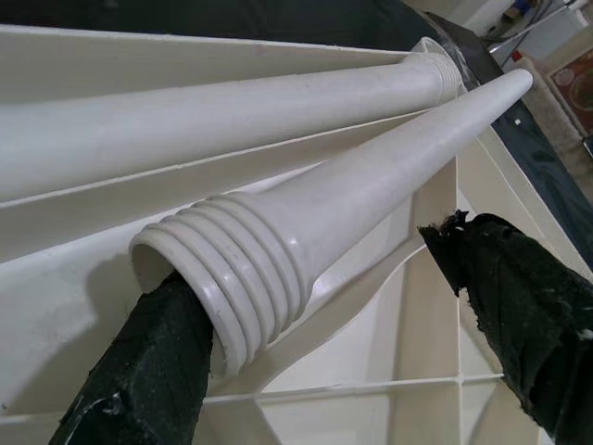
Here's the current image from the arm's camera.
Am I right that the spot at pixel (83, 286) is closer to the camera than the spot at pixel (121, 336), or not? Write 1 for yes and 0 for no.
0
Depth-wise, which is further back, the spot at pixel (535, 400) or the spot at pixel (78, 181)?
The spot at pixel (78, 181).
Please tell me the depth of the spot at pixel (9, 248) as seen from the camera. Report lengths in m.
0.100 metres.
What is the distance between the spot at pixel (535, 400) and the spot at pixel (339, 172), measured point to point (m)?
0.074 metres.
